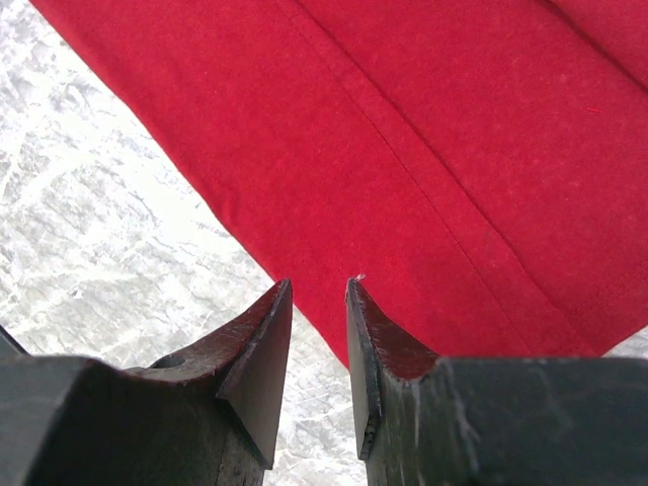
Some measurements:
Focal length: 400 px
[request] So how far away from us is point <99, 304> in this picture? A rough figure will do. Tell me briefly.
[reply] Depth: 11 in.
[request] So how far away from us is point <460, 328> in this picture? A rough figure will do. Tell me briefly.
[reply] Depth: 9 in.
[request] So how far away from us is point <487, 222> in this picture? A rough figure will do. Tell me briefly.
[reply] Depth: 8 in.
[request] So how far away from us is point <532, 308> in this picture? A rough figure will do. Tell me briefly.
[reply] Depth: 8 in.
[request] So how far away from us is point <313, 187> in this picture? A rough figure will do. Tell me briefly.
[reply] Depth: 9 in.
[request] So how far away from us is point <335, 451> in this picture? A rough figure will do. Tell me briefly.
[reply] Depth: 10 in.
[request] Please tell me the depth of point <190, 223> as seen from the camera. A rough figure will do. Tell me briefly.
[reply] Estimated at 10 in.
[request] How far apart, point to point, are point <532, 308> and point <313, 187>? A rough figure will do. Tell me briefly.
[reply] About 5 in.
